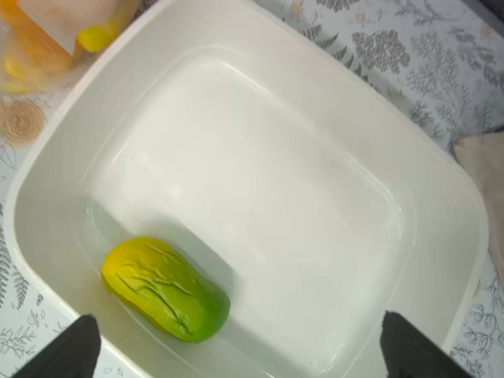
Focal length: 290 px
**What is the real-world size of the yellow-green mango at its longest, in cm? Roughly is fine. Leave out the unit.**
12

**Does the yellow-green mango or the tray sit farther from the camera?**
tray

